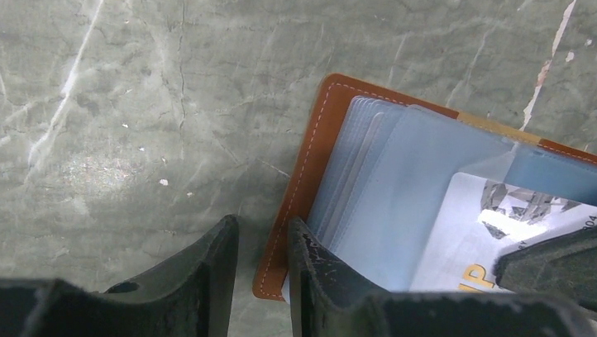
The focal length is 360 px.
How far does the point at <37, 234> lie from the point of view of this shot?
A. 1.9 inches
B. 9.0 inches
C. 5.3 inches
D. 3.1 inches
C

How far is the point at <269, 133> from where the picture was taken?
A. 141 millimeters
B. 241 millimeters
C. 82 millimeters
A

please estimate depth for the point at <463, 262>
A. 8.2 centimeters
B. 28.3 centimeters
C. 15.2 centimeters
C

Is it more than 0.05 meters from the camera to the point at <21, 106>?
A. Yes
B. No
A

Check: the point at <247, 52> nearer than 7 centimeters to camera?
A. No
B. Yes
A

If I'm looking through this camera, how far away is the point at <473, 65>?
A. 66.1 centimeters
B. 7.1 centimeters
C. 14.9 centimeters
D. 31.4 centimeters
C

